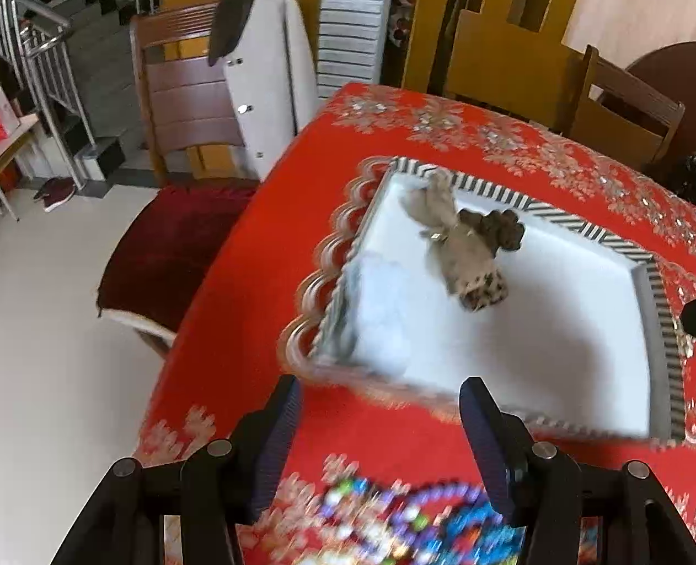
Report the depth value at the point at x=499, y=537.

~15.5 cm.

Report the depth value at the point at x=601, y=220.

~36.2 cm.

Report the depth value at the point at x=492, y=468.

~7.4 cm.

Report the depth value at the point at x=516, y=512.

~5.6 cm.

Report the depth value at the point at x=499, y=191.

~31.3 cm.

